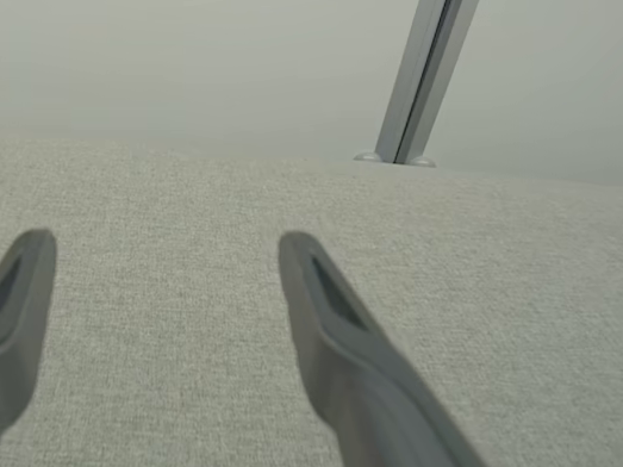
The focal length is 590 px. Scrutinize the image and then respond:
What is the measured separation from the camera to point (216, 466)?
20.3 cm

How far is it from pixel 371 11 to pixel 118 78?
0.30m

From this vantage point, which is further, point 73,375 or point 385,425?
point 73,375

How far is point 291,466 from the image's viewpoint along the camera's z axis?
21.1 centimetres

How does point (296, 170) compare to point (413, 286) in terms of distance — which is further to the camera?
point (296, 170)

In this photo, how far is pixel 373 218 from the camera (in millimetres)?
373

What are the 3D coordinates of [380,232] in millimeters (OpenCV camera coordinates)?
(39, 0, 357)

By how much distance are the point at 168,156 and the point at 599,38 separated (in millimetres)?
562

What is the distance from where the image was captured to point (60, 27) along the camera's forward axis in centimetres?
61.9

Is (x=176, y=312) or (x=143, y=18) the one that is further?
(x=143, y=18)

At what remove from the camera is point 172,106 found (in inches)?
27.33

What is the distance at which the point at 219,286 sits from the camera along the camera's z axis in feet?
0.93

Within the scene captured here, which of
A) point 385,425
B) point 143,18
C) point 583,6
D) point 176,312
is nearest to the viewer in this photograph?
point 385,425

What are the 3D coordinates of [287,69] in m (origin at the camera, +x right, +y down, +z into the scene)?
(-0.029, -0.194, 0.692)

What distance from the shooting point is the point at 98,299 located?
10.10 inches

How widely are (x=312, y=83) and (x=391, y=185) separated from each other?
32.3 cm

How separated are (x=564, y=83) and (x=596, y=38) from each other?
5.9cm

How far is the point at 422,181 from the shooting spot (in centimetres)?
44.3

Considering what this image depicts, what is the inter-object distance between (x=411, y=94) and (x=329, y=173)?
355 millimetres

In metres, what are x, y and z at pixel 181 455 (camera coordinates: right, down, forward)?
(-0.046, 0.079, 0.203)

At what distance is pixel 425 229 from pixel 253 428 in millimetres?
193

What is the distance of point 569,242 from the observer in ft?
1.29

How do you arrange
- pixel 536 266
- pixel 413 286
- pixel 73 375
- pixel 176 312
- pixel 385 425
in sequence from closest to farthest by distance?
pixel 385 425, pixel 73 375, pixel 176 312, pixel 413 286, pixel 536 266
